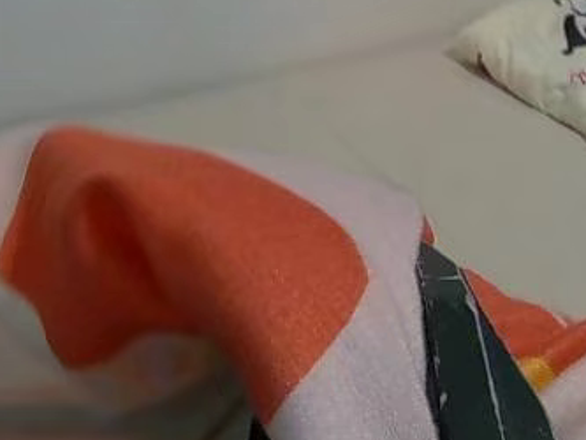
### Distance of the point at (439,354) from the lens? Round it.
About 7 centimetres

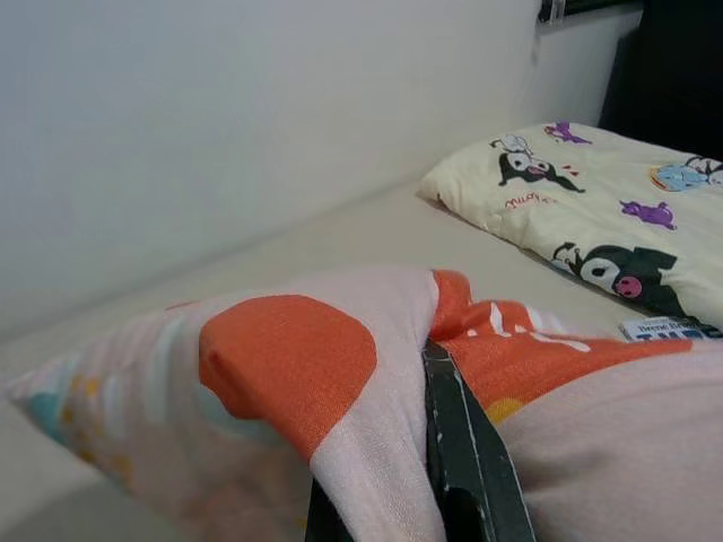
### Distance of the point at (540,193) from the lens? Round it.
About 102 centimetres

